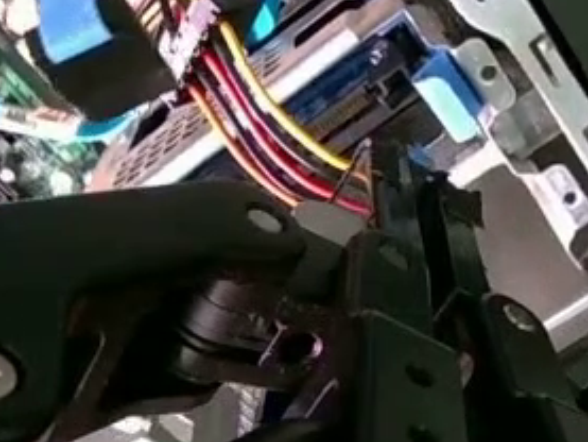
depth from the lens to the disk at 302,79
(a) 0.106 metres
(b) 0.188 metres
b
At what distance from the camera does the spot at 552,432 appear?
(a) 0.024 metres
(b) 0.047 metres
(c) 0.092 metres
c
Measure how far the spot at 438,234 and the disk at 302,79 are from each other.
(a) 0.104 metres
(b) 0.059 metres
b
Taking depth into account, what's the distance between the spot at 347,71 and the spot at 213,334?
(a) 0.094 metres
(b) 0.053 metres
a
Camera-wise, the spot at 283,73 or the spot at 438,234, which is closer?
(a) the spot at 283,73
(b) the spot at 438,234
b
